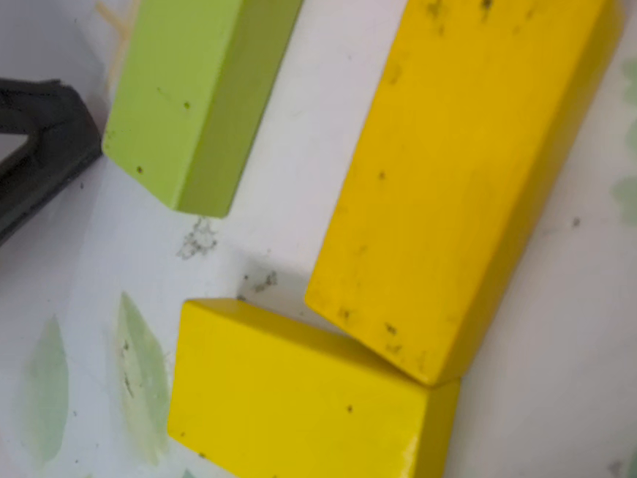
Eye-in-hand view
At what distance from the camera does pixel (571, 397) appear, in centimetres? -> ~7.3 cm
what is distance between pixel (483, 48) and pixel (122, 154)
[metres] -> ~0.085 m
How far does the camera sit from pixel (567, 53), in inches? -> ~2.5 in
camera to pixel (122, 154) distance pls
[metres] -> ~0.123 m
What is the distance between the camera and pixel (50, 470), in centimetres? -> ~17.1 cm
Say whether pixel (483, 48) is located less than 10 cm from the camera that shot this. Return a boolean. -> True
